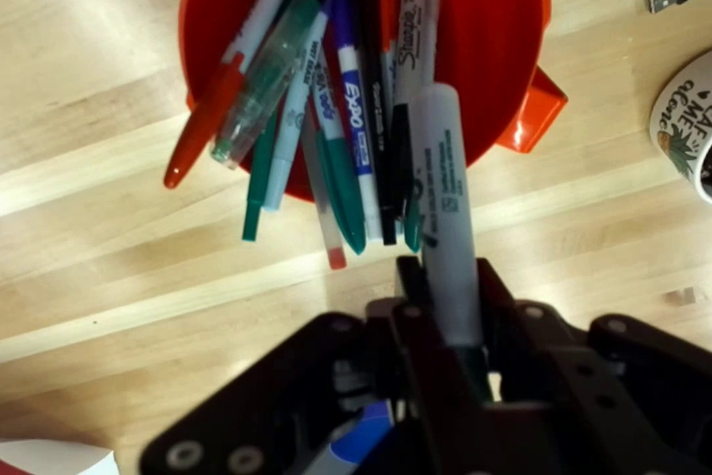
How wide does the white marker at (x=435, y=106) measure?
About 16 millimetres.
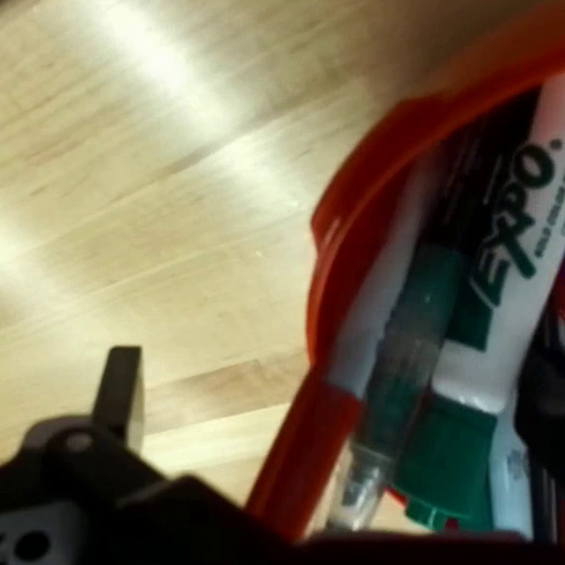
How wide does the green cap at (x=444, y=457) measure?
About 19 millimetres.
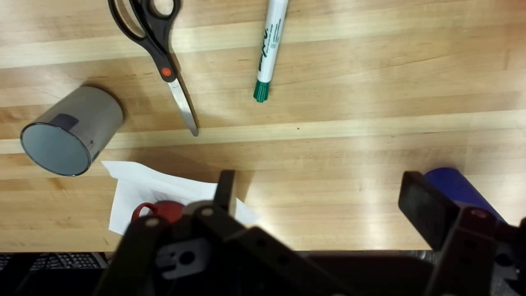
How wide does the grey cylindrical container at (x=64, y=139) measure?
About 72 millimetres.
